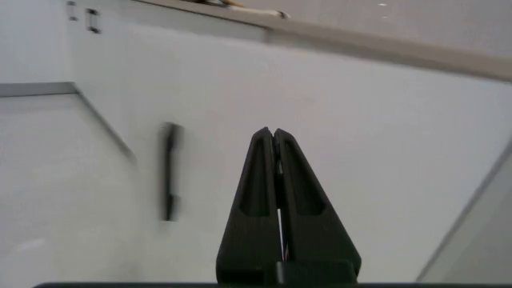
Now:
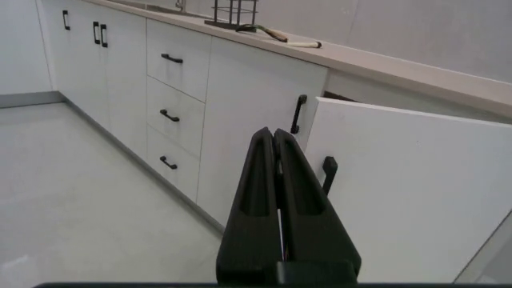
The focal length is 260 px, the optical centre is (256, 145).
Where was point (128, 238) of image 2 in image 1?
[90, 220]
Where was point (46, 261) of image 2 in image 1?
[3, 234]
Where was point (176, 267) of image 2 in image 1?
[127, 253]
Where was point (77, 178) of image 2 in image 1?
[62, 161]
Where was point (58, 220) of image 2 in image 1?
[30, 197]
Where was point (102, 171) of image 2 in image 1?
[88, 156]
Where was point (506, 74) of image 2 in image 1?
out of view
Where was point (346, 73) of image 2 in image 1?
[280, 31]
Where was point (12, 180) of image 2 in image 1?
[3, 158]
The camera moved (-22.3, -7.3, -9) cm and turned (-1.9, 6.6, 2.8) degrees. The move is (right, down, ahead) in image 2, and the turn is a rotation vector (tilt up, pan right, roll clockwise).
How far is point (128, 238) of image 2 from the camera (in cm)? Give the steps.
In image 1: (90, 220)
Lens distortion: small
With the camera's turn undone = (90, 220) rotated by (1.9, -6.6, -2.8) degrees = (50, 226)
Parallax in x = 50 - 128 = -78 px
Pixels from centre = 50 - 256 = -206 px
Depth = (focal length * move right - pixels from centre * move ahead) / parallax = (260 * (-22.3) - (-206) * (-9)) / (-78) = (-5798 - 1854) / (-78) = -7652 / (-78) = 98.1 cm
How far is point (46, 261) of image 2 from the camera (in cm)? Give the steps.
In image 1: (3, 234)
Lens distortion: small
With the camera's turn undone = (3, 234) rotated by (1.9, -6.6, -2.8) degrees = (-54, 250)
Parallax in x = -54 - 46 = -100 px
Pixels from centre = -54 - 256 = -310 px
Depth = (focal length * move right - pixels from centre * move ahead) / parallax = (260 * (-22.3) - (-310) * (-9)) / (-100) = (-5798 - 2790) / (-100) = -8588 / (-100) = 85.9 cm
